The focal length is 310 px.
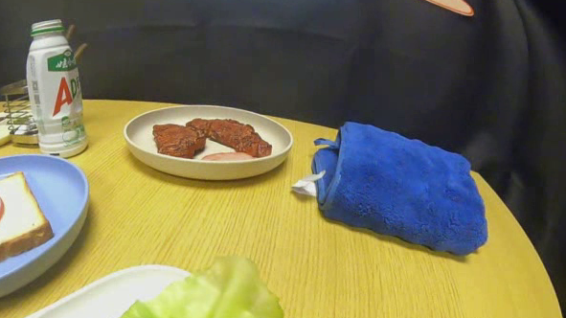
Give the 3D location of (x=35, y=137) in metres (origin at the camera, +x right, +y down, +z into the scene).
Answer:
(-0.329, -0.057, 0.340)

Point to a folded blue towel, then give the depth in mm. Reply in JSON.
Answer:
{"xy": [404, 187], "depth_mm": 305}

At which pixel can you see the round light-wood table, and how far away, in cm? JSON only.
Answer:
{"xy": [390, 302], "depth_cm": 21.8}

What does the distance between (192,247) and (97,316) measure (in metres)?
0.098

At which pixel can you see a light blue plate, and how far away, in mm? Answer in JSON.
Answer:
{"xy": [55, 187], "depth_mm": 243}

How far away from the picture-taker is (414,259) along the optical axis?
0.911 ft

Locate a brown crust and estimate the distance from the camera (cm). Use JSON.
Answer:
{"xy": [7, 239], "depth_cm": 15.6}

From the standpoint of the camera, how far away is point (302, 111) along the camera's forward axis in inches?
26.33

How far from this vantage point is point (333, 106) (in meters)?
0.662

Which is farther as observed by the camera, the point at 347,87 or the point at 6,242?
the point at 347,87

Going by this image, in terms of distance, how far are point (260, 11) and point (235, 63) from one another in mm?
143

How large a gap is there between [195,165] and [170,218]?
7.1 centimetres

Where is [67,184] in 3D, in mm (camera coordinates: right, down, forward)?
(-199, 19, 244)

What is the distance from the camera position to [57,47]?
0.904 feet

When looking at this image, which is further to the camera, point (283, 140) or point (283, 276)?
point (283, 140)

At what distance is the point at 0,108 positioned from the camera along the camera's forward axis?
0.542m

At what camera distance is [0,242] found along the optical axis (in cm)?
15.1

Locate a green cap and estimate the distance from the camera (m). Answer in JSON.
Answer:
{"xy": [48, 28], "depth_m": 0.261}

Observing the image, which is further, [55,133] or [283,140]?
[283,140]

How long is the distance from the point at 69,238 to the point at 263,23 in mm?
575

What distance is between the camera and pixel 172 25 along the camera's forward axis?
58.7 centimetres

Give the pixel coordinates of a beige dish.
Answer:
(160, 154)

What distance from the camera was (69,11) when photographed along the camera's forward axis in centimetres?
55.2
